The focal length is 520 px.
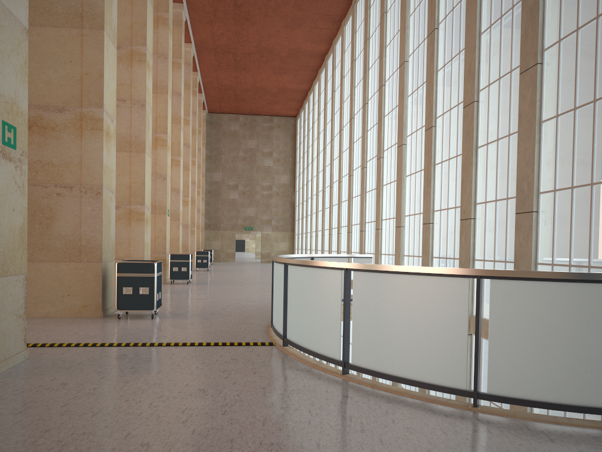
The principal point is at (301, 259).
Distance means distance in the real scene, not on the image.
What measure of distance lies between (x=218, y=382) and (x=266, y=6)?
31.5 meters

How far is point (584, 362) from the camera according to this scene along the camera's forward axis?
606 cm

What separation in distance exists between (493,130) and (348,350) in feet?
31.2

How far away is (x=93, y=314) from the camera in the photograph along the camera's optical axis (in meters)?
14.0

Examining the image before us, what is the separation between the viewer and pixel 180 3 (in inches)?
1305

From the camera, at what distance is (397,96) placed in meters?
23.5

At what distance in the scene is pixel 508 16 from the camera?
45.9 feet

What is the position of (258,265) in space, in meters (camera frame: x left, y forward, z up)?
(4.30, 52.45, -0.56)

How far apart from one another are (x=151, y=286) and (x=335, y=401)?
8.35m

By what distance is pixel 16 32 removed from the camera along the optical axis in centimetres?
836

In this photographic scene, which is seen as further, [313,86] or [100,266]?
[313,86]

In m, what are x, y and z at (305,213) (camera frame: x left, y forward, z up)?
(-0.50, 52.17, 4.63)

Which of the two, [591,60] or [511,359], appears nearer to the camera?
[511,359]

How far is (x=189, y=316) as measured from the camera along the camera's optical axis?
14.4 meters

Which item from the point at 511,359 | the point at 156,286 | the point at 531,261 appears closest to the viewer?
the point at 511,359

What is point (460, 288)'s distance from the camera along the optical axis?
669 centimetres

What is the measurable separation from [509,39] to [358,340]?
10405mm

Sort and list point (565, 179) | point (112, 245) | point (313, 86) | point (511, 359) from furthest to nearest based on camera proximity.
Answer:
1. point (313, 86)
2. point (112, 245)
3. point (565, 179)
4. point (511, 359)

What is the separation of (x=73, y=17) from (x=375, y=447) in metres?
13.7

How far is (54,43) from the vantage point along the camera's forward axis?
1373 cm

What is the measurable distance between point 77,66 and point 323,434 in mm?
12449

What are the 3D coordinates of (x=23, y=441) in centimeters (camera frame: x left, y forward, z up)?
(280, 523, -182)

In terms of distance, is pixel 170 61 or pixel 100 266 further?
pixel 170 61
